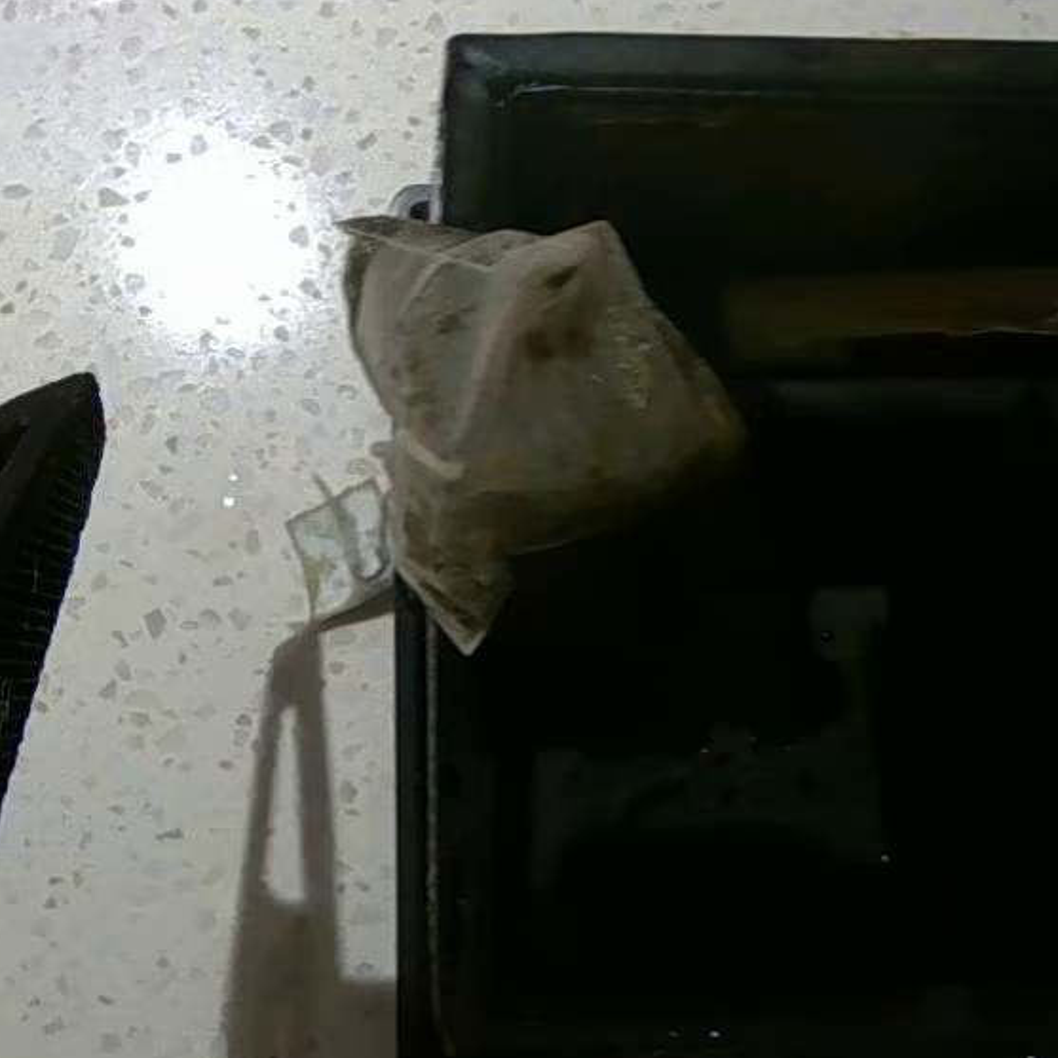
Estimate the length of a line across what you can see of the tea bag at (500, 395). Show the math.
True size ~ 3.9 cm
Opposite edges: (376, 216), (596, 533)
Size in the image = sqrt((596 - 376)**2 + (533 - 216)**2) = 386 px
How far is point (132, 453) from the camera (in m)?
0.21
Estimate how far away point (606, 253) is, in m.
0.11
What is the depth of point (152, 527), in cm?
20.5
